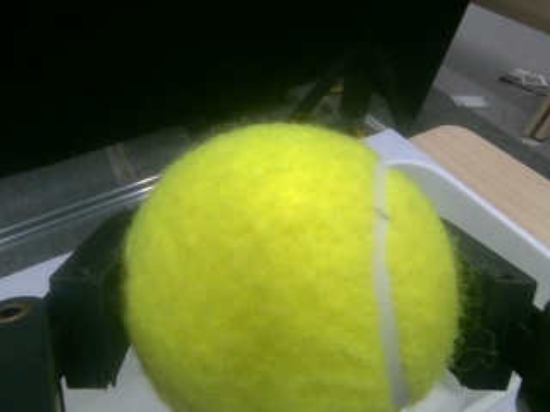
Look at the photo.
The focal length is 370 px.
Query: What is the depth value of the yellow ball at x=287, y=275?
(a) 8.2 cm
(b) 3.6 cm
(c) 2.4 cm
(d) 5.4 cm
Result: (d) 5.4 cm
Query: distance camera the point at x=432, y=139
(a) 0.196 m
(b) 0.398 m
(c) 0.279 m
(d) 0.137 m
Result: (b) 0.398 m
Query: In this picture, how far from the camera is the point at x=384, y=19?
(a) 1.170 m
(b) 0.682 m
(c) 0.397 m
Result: (a) 1.170 m
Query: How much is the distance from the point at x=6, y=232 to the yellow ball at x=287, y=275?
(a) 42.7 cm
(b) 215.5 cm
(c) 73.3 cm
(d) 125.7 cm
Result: (d) 125.7 cm
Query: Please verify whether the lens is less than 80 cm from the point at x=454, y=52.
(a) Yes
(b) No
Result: (b) No
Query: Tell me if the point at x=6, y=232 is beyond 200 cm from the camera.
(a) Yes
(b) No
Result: (b) No
